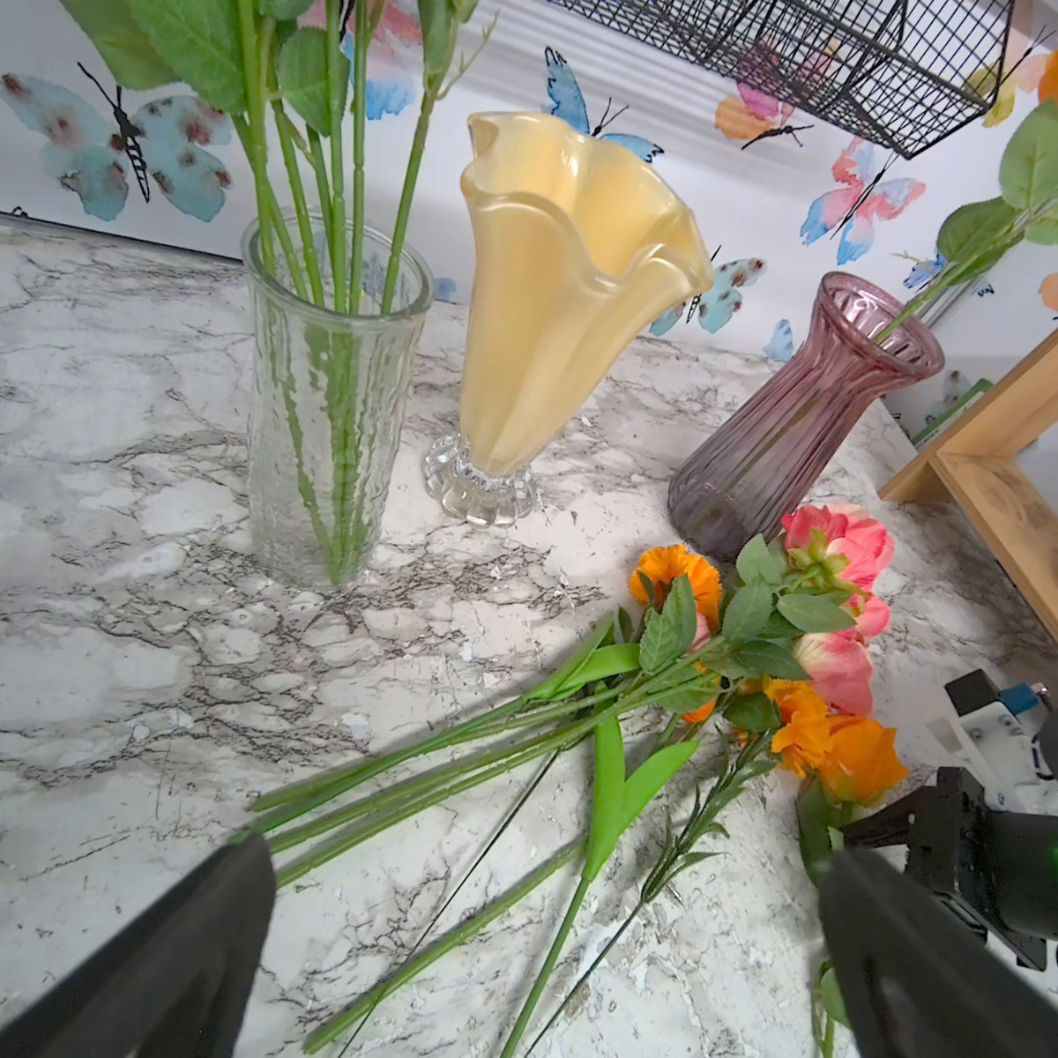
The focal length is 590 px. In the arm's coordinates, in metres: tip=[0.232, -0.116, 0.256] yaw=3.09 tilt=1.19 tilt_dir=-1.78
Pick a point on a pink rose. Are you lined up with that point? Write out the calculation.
Pink rose: pixel (832, 655)
Going straight down, the gripper lands at: (351, 997)
Error right in the image ≈ 0.276 m
Error up in the image ≈ 0.178 m
Image right, in the arm's axes = (cos(yaw), sin(yaw)) = (cos(3.09), sin(3.09)) = (-0.999, 0.052)
Image up, in the arm's axes = (-sin(yaw), cos(yaw)) = (-0.052, -0.999)
Move = error right * image right + error up * image up = 0.276 * (-0.999, 0.052) + 0.178 * (-0.052, -0.999) = (-0.285, -0.163) m
Target = tip + move = (0.232, -0.116) + (-0.285, -0.163) = (-0.053, -0.279) m
Distance to move = sqrt((-0.285)^2 + (-0.163)^2) = 0.328 m
Lined up (within 0.02 m)? 0.328 >= 0.02, so no
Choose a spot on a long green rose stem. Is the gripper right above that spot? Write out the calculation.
Long green rose stem: pixel (568, 853)
Going straight down, the gripper lands at: (351, 997)
Error right in the image ≈ 0.109 m
Error up in the image ≈ 0.065 m
Image right, in the arm's axes = (cos(yaw), sin(yaw)) = (cos(3.09), sin(3.09)) = (-0.999, 0.052)
Image up, in the arm's axes = (-sin(yaw), cos(yaw)) = (-0.052, -0.999)
Move = error right * image right + error up * image up = 0.109 * (-0.999, 0.052) + 0.065 * (-0.052, -0.999) = (-0.112, -0.059) m
Target = tip + move = (0.232, -0.116) + (-0.112, -0.059) = (0.120, -0.175) m
Distance to move = sqrt((-0.112)^2 + (-0.059)^2) = 0.127 m
Lined up (within 0.02 m)? 0.127 >= 0.02, so no
